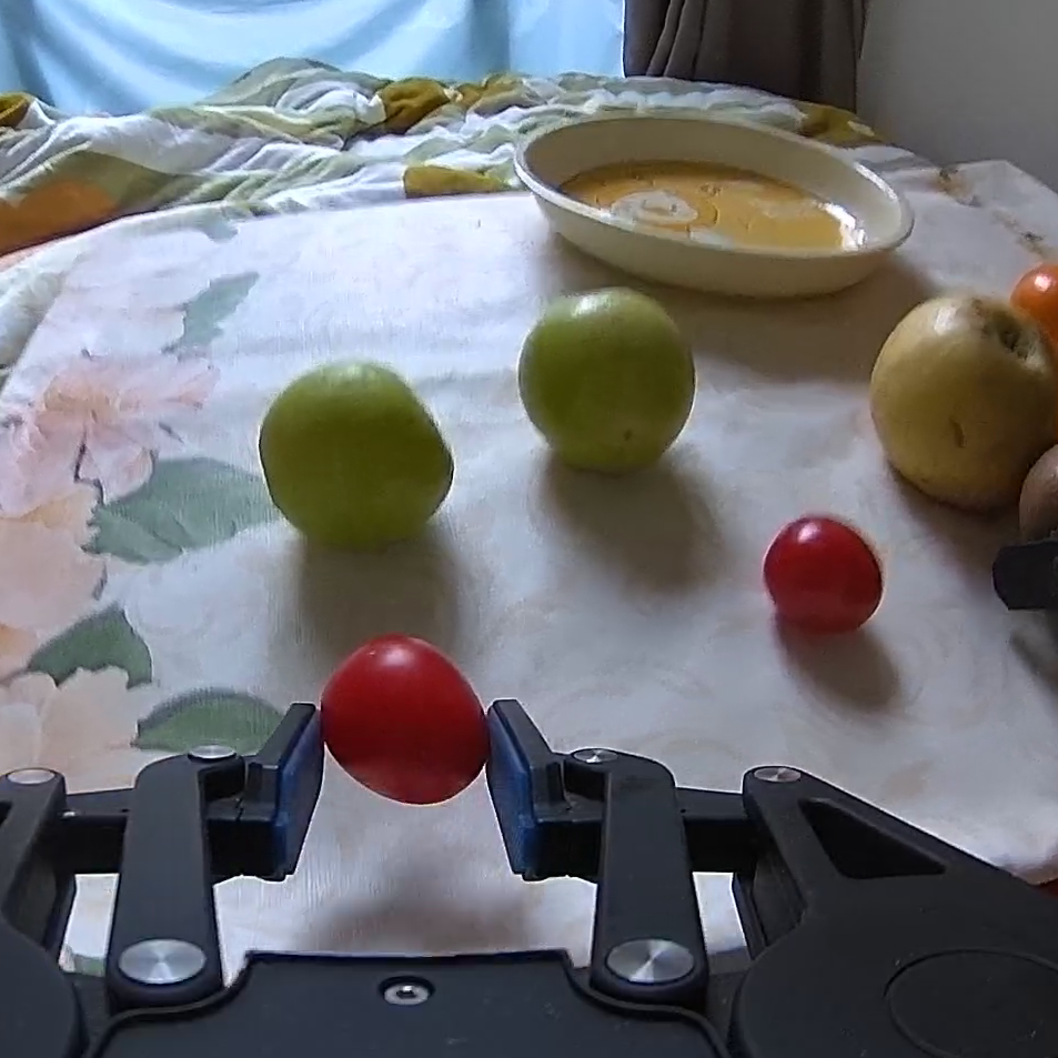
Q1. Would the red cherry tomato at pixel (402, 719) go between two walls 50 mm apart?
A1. Yes.

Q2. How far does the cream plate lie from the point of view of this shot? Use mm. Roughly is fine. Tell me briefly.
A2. The cream plate sits 290 mm from the camera.

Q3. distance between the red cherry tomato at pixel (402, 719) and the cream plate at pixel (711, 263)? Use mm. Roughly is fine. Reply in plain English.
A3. Straight-line distance, the red cherry tomato at pixel (402, 719) to the cream plate at pixel (711, 263): 235 mm.

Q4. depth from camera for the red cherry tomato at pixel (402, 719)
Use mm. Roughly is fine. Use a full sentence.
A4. The red cherry tomato at pixel (402, 719) is at a depth of 138 mm.

